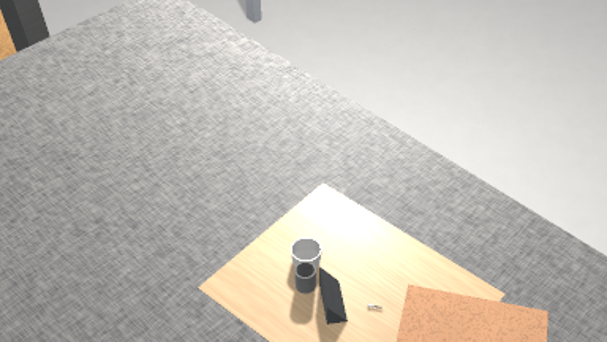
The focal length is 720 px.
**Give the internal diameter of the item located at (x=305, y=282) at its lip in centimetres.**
2.7 cm

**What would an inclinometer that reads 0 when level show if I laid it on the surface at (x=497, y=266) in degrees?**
0 degrees

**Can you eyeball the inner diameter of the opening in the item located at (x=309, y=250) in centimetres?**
4.4 cm

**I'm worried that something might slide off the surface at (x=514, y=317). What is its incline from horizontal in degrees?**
0 degrees

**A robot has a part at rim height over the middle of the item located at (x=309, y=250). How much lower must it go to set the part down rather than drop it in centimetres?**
2.2 cm

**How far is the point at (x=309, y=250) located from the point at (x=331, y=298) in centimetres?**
11.4 cm

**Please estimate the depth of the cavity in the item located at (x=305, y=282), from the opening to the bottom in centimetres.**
3.4 cm

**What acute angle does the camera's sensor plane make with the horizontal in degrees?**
46 degrees

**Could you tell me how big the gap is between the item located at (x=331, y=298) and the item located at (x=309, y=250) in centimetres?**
2.4 cm

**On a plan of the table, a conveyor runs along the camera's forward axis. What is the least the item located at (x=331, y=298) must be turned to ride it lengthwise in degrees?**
7 degrees

